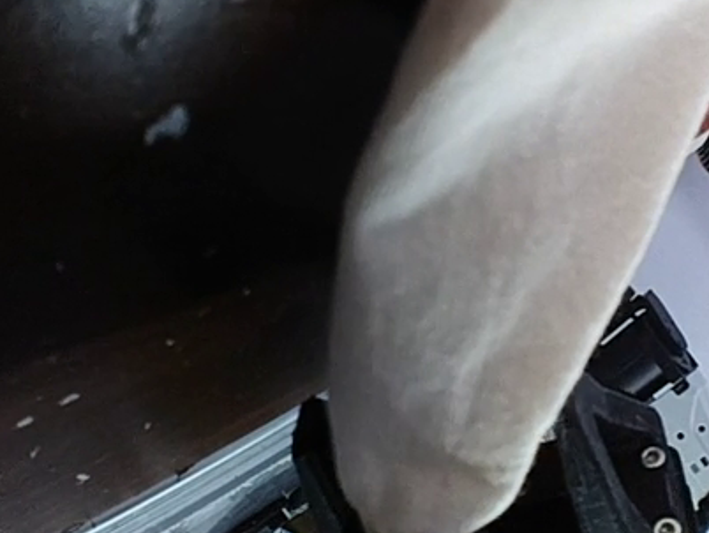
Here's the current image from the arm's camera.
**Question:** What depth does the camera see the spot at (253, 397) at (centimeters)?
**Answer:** 16.0 cm.

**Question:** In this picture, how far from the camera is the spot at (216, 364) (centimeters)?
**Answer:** Maybe 11.6 cm.

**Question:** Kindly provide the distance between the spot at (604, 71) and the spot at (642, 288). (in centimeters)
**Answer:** Straight line: 70.7 cm.

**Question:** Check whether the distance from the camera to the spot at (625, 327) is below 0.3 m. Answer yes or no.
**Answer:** No

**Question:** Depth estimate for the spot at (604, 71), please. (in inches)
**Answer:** It's roughly 2.4 in from the lens.

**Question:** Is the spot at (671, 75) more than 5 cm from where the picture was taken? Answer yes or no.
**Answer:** Yes

